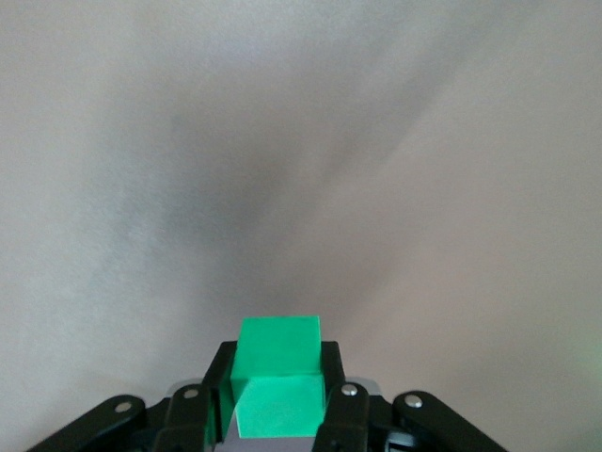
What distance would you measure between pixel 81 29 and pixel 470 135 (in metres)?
0.24

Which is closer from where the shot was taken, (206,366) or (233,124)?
(233,124)

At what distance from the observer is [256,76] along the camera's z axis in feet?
0.70

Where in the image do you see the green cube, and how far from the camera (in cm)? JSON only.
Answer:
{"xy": [278, 377], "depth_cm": 13.4}

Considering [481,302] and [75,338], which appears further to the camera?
[481,302]

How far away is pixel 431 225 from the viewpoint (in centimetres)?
28.0

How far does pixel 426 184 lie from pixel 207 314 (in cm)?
20.1

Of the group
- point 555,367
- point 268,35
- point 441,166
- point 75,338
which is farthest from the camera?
point 555,367

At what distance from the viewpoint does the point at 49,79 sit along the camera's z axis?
0.670ft

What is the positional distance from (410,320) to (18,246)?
31.5cm

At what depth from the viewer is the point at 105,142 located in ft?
0.74

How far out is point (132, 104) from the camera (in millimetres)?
215

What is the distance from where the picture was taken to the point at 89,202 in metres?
0.24

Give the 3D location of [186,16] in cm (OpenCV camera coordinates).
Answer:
(-6.3, -11.5, 19.6)

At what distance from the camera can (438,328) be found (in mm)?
337

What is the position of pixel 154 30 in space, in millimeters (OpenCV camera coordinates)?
(-82, -108, 198)

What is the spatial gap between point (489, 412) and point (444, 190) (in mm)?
305

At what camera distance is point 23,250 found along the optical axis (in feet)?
0.83
